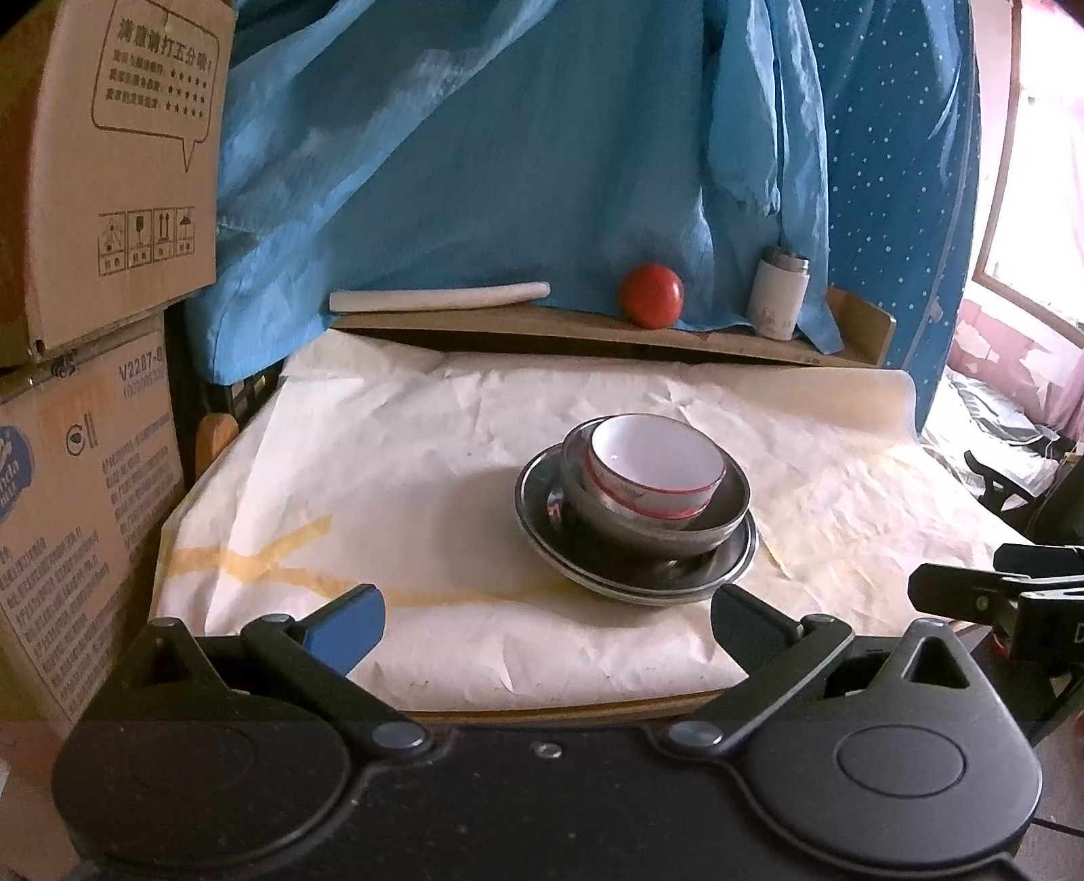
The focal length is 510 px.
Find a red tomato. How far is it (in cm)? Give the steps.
Location: (652, 292)
Edges: (618, 296), (683, 296)
Span in the image = 683 - 618 = 65 px
Physical span: about 6.9 cm
Distance = focal length * physical span / span in the image = 510 * 6.9 / 65 = 54.1 cm
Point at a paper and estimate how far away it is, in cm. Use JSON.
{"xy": [378, 469], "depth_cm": 36.8}
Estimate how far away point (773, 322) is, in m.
0.56
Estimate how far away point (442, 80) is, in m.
0.25
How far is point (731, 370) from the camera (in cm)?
57.4
